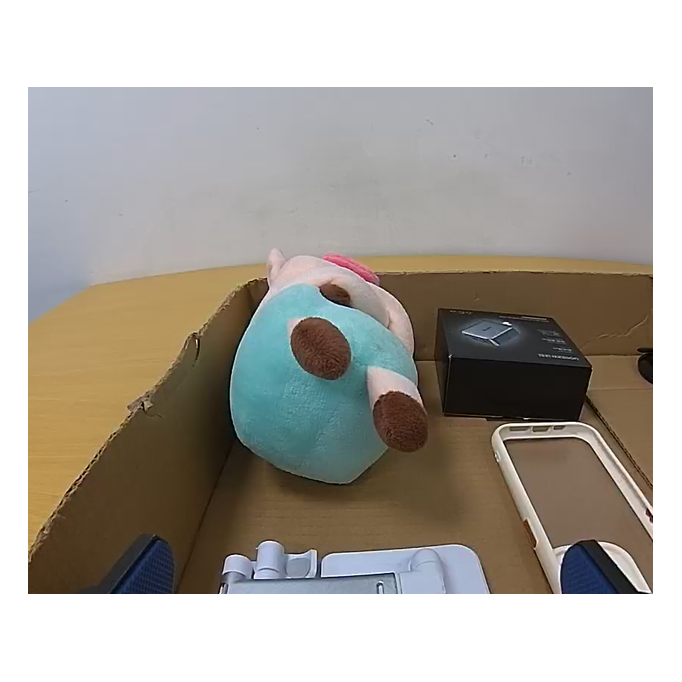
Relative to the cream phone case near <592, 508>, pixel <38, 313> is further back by 69 centimeters.
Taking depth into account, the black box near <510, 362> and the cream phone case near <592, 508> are 11 centimeters apart.
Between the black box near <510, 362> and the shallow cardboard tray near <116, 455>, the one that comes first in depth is the shallow cardboard tray.
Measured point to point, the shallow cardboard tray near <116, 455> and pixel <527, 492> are 20 centimeters apart.
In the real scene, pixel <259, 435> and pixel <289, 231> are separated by 68 centimeters, point to point.
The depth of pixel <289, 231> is 84 centimeters.
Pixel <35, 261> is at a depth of 86 centimeters.
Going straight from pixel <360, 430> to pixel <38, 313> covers 100 centimeters.
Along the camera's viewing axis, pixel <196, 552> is 20 centimeters out.
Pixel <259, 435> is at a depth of 22 centimeters.
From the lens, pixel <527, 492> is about 23 centimeters away.
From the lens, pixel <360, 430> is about 21 centimeters away.
